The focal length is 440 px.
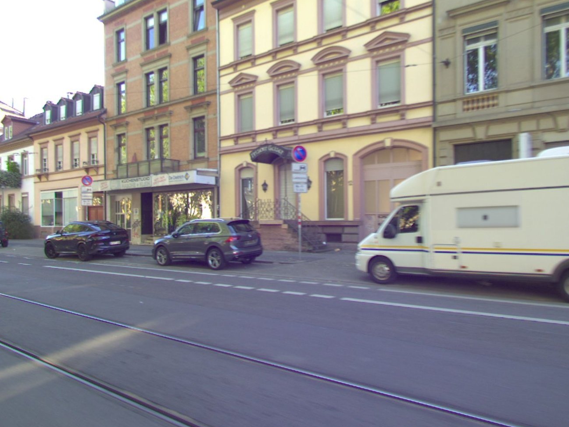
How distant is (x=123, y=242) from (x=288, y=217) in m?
7.47

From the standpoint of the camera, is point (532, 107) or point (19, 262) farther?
point (19, 262)

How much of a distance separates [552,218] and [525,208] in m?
0.47

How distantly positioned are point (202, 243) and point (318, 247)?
510 centimetres

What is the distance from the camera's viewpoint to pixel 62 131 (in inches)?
1244

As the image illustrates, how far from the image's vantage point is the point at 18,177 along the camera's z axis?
35.8m

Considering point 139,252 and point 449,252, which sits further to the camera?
point 139,252

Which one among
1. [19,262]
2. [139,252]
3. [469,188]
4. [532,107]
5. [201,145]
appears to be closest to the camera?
[469,188]

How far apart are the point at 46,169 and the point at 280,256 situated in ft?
83.6

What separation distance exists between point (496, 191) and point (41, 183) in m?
34.2

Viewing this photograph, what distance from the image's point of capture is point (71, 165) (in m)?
31.3

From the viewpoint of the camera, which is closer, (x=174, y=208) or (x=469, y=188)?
(x=469, y=188)

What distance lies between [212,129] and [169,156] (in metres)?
3.56

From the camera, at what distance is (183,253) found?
15.1 meters

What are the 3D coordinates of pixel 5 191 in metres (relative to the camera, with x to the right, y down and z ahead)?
(-23.99, -1.87, 36.29)

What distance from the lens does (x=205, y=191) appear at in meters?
23.1

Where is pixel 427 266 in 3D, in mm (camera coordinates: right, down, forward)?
(3240, 1170, 10148)

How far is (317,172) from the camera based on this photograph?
1912 cm

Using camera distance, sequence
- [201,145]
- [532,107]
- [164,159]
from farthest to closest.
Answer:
[164,159] → [201,145] → [532,107]

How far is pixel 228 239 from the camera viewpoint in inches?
547

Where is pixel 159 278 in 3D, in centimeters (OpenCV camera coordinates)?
(-370, 184, 1267)

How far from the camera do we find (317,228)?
19038 mm

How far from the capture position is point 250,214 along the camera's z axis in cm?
1986
